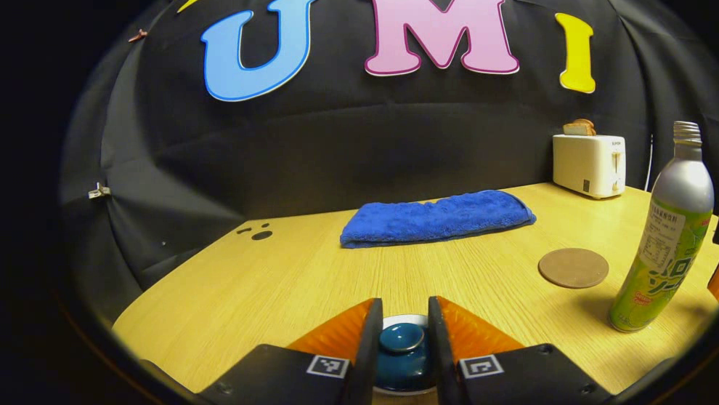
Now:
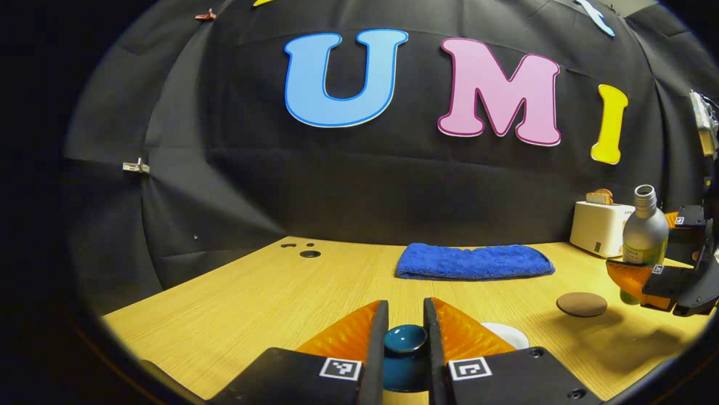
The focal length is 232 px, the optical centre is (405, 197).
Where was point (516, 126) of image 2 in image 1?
[461, 55]
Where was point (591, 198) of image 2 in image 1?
[569, 129]
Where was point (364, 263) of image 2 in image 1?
[313, 236]
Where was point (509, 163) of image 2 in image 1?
[461, 97]
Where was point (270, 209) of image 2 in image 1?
[221, 197]
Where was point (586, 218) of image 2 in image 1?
[568, 153]
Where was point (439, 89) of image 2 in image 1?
[363, 35]
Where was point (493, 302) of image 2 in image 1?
[456, 270]
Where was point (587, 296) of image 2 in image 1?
[580, 253]
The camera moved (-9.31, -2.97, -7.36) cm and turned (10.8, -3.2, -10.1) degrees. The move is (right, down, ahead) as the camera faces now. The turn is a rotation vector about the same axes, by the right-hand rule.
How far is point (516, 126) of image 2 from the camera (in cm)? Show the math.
Same point in image 1: (461, 55)
Lens distortion: too large to triangulate
Depth ≈ 54.6 cm
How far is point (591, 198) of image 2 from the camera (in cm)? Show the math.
Same point in image 1: (569, 129)
Lens distortion: too large to triangulate
Depth ≈ 57.0 cm
